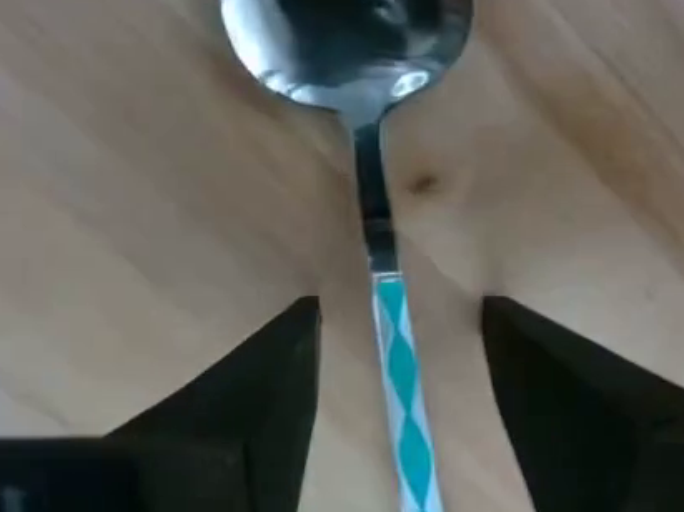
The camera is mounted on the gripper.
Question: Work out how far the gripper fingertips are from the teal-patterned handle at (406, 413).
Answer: About 0.020 m.

